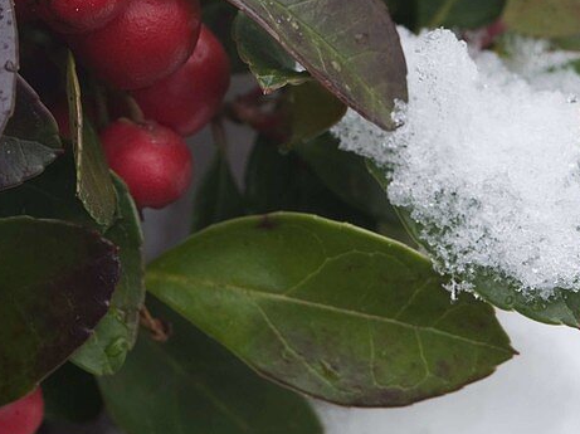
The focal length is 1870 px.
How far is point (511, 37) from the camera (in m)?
0.164
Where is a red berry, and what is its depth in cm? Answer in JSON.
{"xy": [142, 38], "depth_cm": 13.4}
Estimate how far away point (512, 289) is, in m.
0.139
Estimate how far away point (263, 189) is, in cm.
16.7
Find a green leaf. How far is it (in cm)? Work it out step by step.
Pixel: (330, 310)
Endpoints: (152, 262), (507, 359)
Size in pixels = sqrt((507 - 152)^2 + (359 - 262)^2) = 368 px
Actual size: about 2.9 cm
Distance = focal length * actual size / size in pixels = 1870 * 2.9 / 368 = 14.7 cm
